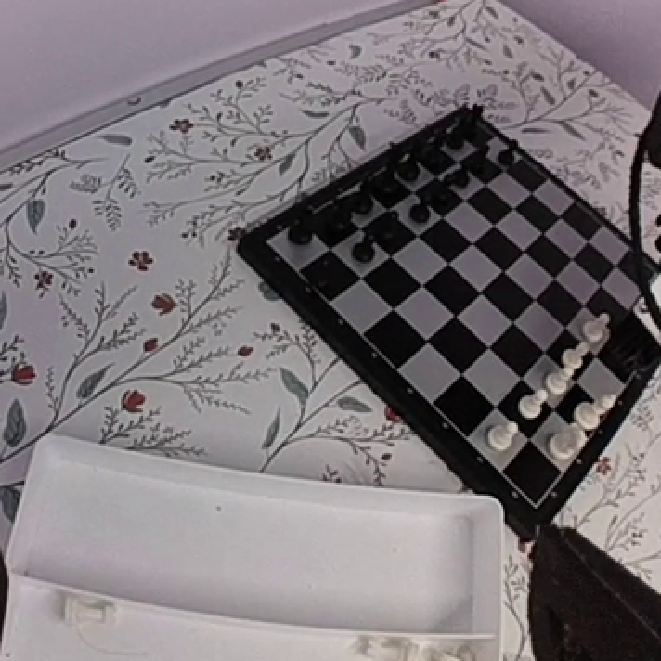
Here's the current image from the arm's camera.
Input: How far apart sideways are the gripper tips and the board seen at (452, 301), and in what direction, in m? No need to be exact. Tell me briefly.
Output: Close to 0.13 metres to the right.
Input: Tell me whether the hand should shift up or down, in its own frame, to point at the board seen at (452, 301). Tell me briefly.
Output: It's down.
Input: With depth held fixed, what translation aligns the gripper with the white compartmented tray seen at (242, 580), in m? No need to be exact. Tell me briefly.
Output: About 0.01 metres to the left and 0.21 metres down.
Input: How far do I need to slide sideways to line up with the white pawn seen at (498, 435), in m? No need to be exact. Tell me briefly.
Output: Estimate: 0.15 metres to the right.
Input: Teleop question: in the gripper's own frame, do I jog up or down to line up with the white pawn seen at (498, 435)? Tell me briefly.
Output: Shift down.
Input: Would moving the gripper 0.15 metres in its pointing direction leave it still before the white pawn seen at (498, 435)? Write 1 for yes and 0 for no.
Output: 1
